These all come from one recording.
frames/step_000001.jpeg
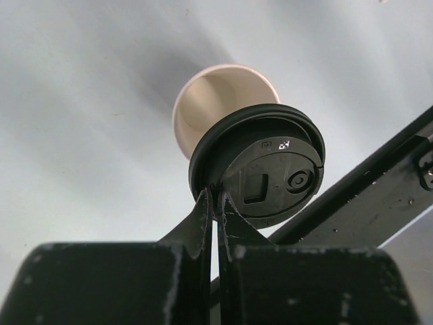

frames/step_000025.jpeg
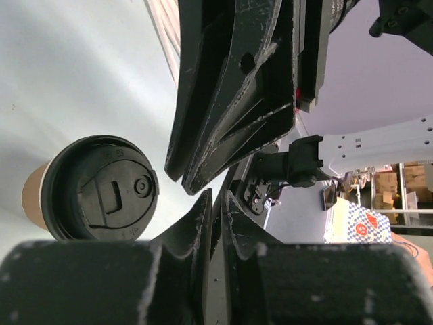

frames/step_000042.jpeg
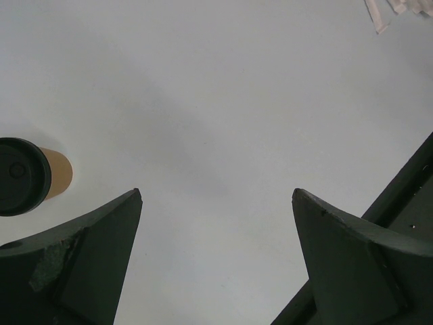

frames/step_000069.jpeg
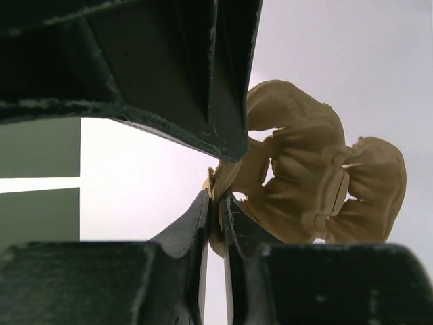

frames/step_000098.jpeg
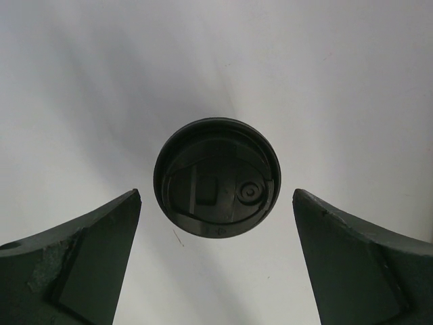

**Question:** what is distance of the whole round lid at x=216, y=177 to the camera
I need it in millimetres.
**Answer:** Approx. 164 mm.

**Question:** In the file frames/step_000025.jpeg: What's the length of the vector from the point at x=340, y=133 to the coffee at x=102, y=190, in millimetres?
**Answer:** Approx. 798 mm.

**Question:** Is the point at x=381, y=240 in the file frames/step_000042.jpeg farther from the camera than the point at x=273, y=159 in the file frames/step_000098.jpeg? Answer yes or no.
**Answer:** No.

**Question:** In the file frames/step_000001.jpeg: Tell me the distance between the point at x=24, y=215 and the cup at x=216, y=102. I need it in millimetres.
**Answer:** Approx. 244 mm.

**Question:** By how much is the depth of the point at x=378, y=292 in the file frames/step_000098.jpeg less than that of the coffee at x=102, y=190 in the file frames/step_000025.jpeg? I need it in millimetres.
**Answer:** 112 mm.

